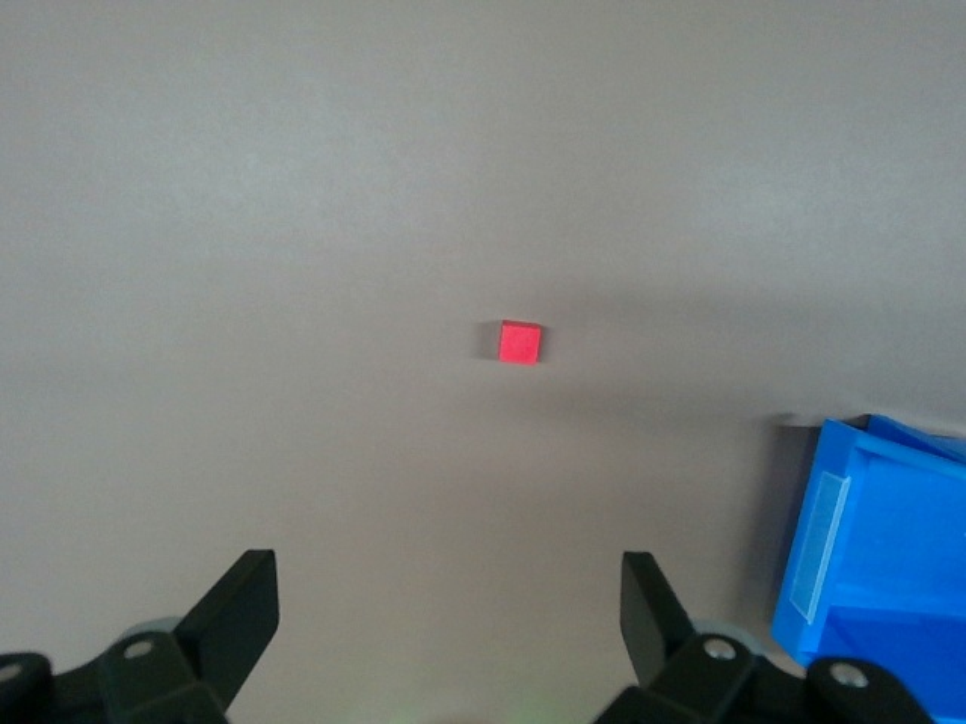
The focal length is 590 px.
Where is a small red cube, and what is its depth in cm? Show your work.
Location: (518, 335)
Edge pixels: (500, 340), (539, 345)
Span in pixels = sqrt((539 - 500)^2 + (345 - 340)^2) = 39 px
Physical span ≈ 3.8 cm
Distance from the camera = focal length * physical span / span in pixels = 590 * 3.8 / 39 = 57.5 cm
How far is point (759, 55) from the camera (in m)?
0.518
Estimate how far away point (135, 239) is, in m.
0.548
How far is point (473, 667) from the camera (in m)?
0.649
